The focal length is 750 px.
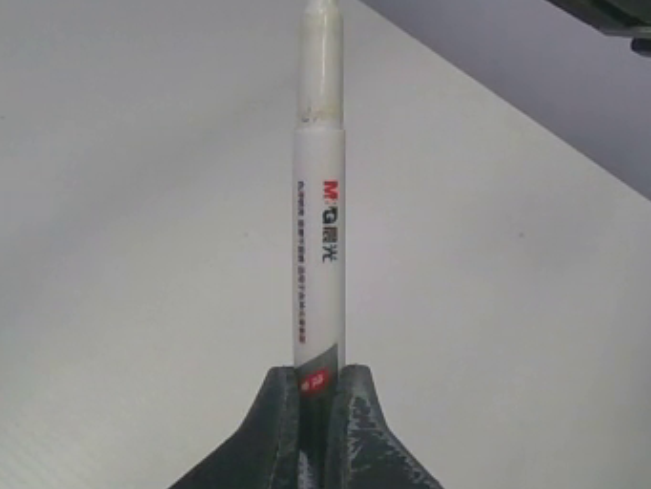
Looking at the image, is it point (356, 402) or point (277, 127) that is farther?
point (277, 127)

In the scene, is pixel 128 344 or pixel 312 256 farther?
pixel 128 344

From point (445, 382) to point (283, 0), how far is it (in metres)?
0.37

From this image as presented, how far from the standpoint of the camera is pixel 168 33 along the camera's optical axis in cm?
55.8

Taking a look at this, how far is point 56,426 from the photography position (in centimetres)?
34.4

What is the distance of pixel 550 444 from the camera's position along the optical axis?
1.369 feet

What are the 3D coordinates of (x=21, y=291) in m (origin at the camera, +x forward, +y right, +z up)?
(0.385, -0.154, -0.024)

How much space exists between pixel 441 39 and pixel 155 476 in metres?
0.50

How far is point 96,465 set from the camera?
13.28 inches

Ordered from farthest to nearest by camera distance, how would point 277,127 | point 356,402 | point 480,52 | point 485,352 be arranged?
point 480,52 > point 277,127 > point 485,352 > point 356,402

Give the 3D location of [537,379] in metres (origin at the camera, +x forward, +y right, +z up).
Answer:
(0.446, 0.130, -0.082)

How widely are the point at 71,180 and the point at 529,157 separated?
35.0 centimetres

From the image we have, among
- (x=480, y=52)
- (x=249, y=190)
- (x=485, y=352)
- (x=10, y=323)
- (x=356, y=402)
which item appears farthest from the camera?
(x=480, y=52)

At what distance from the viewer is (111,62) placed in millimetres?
520

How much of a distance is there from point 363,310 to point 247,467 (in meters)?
0.35

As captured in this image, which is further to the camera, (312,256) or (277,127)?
(277,127)

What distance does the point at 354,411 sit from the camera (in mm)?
115

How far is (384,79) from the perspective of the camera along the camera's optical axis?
60.3 cm

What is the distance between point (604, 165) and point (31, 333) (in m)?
0.51

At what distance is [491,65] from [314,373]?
1.954 feet

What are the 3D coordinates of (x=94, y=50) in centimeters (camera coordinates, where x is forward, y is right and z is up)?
(52.2, -15.9, 13.3)

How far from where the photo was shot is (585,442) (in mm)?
424

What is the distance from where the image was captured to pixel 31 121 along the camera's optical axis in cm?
46.2
